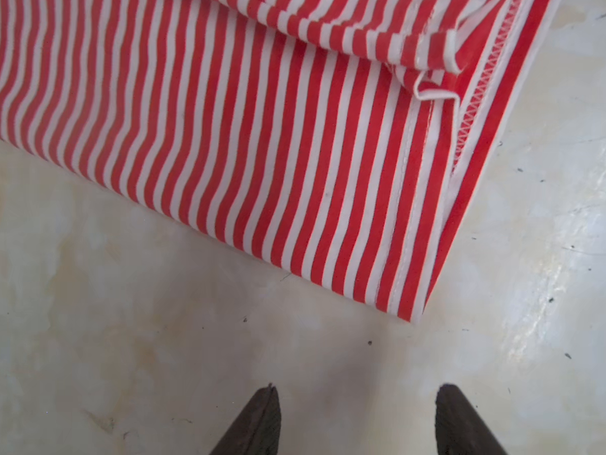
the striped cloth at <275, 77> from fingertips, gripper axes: 3.1cm left, 7.4cm up, 8.9cm forward
